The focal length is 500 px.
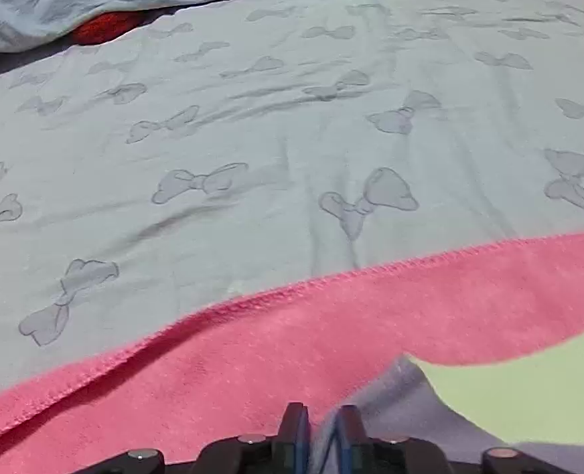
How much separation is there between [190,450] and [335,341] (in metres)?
0.06

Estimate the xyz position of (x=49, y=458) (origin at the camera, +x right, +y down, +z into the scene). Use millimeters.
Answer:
(-88, 75, 151)

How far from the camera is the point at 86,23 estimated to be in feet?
1.75

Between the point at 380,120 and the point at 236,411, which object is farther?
the point at 380,120

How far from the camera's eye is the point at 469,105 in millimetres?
318

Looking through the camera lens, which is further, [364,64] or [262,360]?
[364,64]

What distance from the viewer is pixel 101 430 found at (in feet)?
0.52

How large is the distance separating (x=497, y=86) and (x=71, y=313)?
319 millimetres

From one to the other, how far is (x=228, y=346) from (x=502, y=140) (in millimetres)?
208

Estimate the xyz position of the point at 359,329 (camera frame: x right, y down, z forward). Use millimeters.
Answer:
(24, 33, 179)

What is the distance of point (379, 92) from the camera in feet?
1.12

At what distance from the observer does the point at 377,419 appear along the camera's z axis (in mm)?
143

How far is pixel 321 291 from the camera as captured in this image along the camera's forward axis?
195mm

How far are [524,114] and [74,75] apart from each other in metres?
0.41

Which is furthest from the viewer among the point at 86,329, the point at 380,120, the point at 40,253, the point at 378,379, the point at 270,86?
the point at 270,86

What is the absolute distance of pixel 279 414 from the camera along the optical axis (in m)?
0.15

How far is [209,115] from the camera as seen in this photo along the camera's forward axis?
1.102 ft

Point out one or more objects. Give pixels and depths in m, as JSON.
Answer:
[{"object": "pink towel", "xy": [119, 400], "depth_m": 0.166}]
